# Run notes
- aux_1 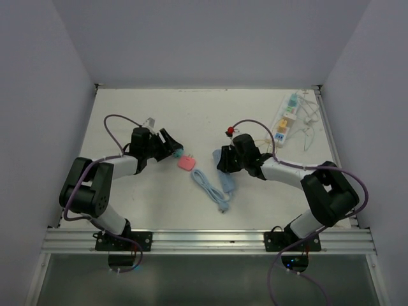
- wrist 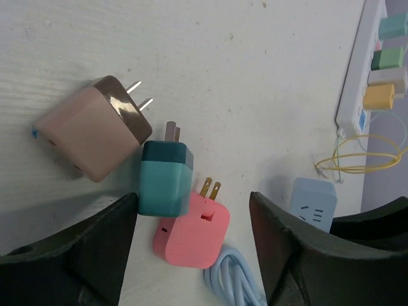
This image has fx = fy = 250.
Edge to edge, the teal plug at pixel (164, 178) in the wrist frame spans 3.3cm.
